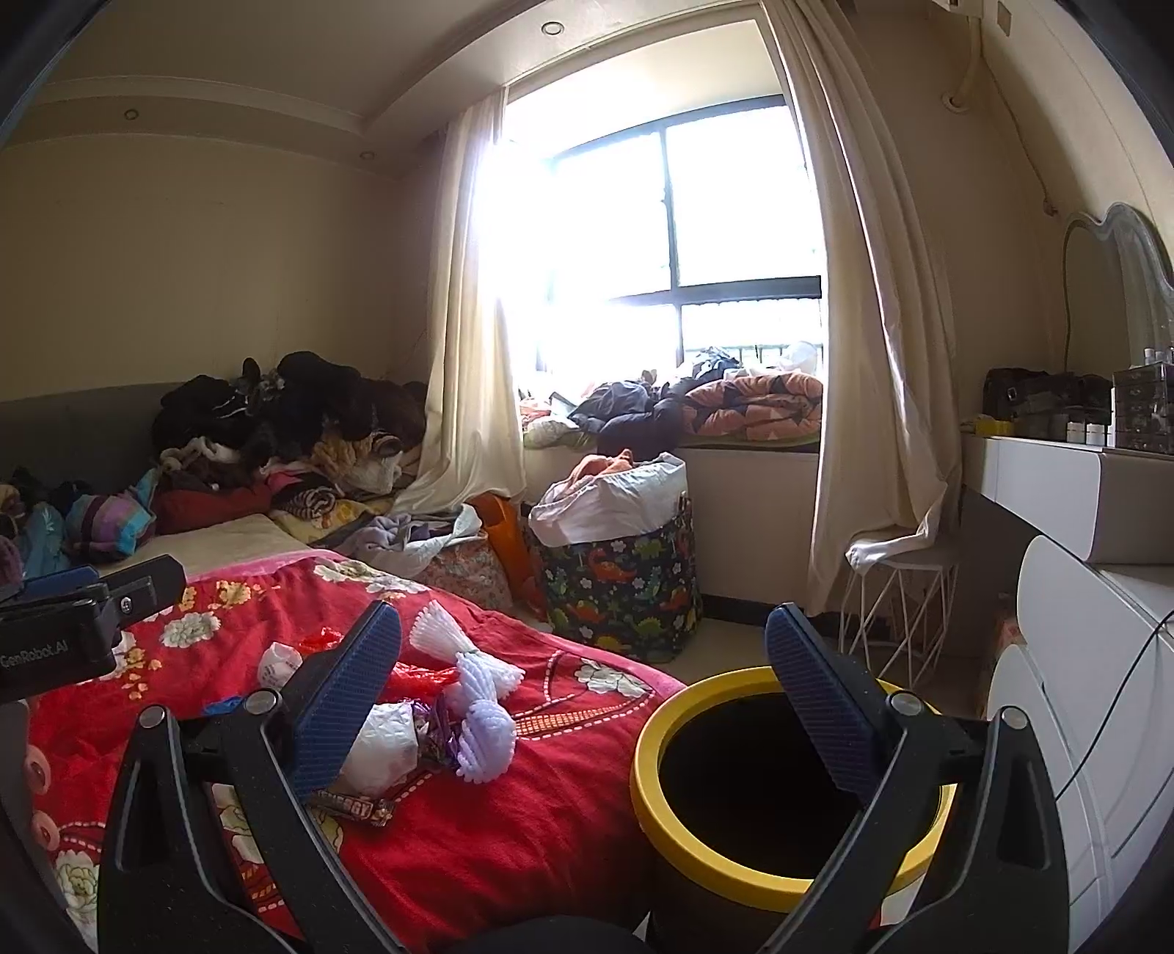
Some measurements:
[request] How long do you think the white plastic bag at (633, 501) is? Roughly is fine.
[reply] Judging from the image, the white plastic bag at (633, 501) is about 50 cm long.
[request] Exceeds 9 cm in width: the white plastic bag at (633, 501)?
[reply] Yes.
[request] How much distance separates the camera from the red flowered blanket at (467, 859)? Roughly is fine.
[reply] The distance between the lens and the red flowered blanket at (467, 859) is 20 cm.
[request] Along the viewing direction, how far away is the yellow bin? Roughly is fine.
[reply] Seen from the camera, the yellow bin lies at a depth of 36 cm.
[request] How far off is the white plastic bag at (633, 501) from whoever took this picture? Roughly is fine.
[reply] The camera sees the white plastic bag at (633, 501) at a depth of 128 cm.
